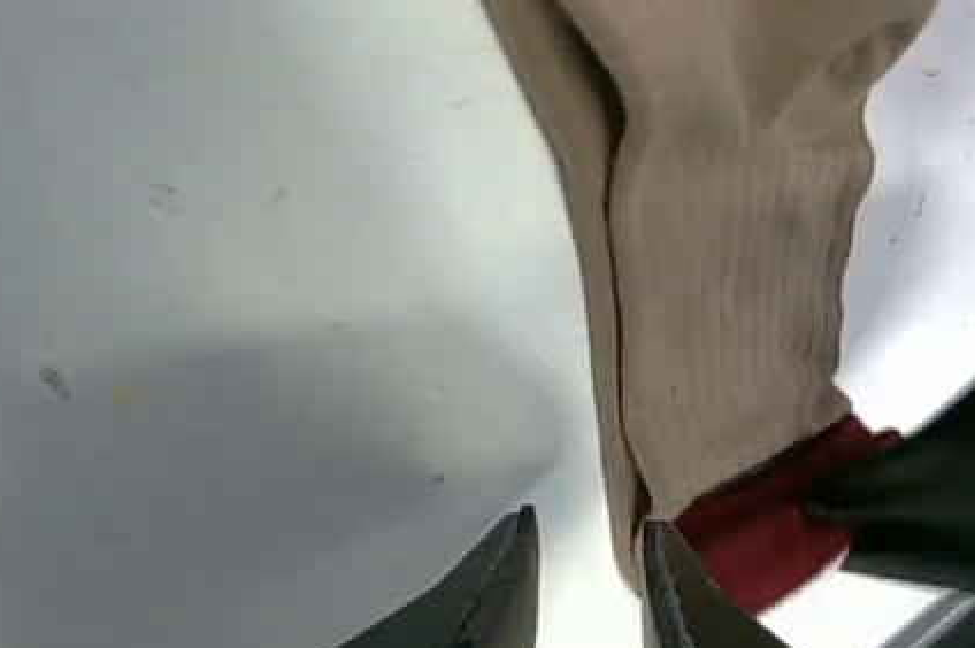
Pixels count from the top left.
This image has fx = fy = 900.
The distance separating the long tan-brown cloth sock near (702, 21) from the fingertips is 4 inches.
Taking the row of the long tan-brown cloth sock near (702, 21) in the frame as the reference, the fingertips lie below it.
